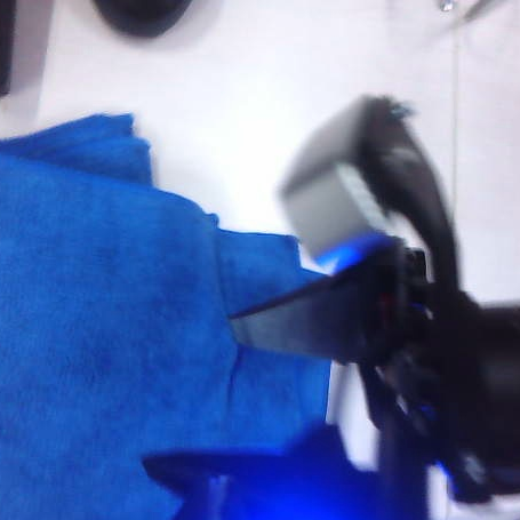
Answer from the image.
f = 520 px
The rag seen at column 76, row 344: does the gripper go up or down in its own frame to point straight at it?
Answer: down
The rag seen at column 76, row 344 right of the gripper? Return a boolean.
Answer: false
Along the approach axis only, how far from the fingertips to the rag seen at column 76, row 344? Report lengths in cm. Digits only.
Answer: 11.3
